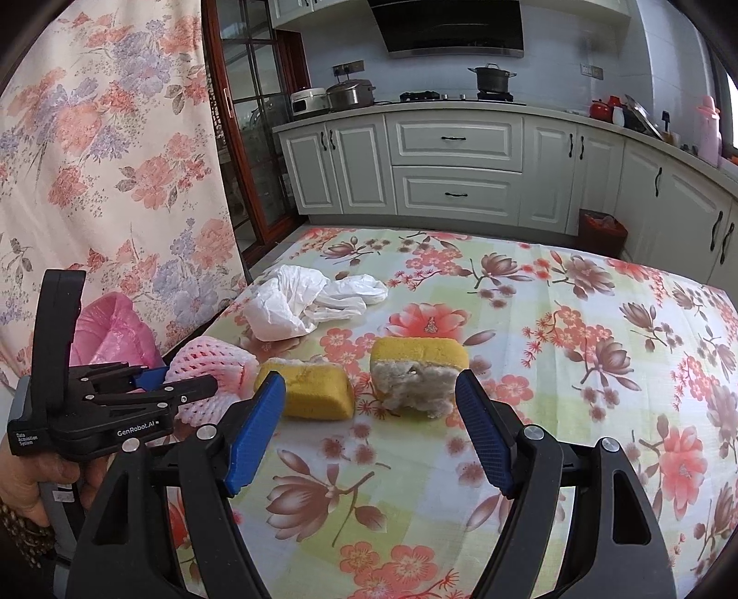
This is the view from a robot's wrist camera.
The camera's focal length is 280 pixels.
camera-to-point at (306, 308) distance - 27 centimeters
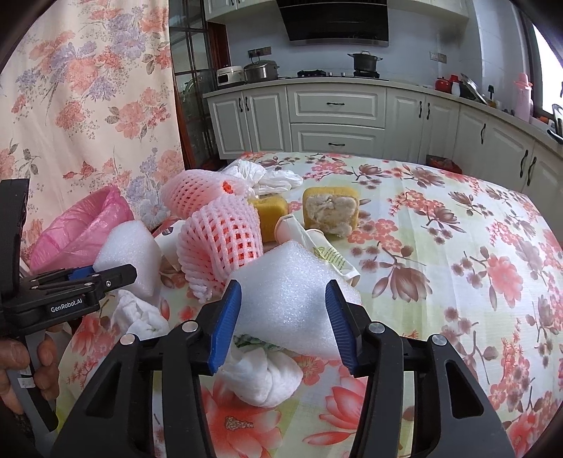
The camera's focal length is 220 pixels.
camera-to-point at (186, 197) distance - 24 centimeters
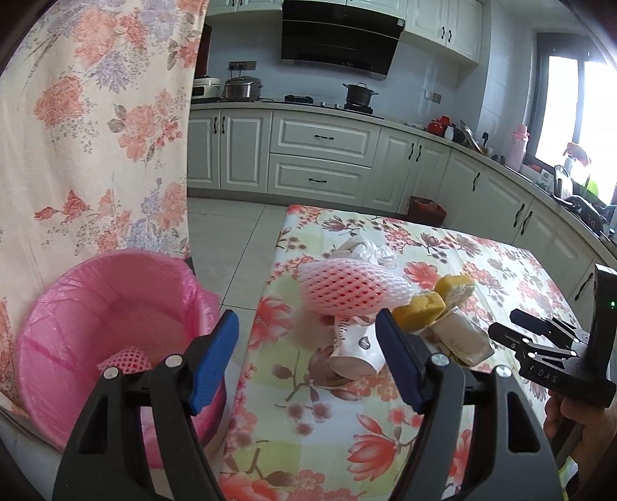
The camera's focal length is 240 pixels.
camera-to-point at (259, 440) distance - 16 centimeters
